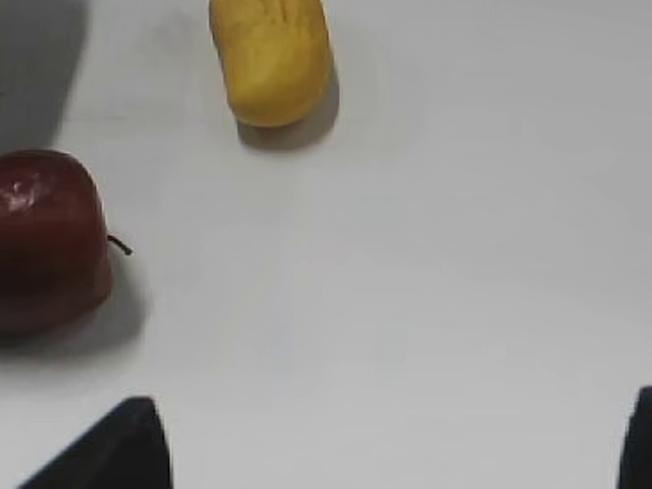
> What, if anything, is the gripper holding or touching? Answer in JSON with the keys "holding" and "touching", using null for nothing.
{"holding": null, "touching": null}
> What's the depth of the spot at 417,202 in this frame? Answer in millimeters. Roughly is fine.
around 477 mm
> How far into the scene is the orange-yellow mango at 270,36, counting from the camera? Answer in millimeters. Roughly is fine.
around 485 mm
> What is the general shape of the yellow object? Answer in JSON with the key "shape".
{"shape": "elongated with a rounded end"}
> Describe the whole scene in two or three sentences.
A dark red apple with a short stem sits at the left edge of a plain white surface, and a rounded yellow item lies near the top, partly cut off by the frame. Dark gripper fingers show at the two bottom corners, and the rest of the surface is mostly empty.
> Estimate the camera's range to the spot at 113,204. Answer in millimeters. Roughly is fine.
around 465 mm
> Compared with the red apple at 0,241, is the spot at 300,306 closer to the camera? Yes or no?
no
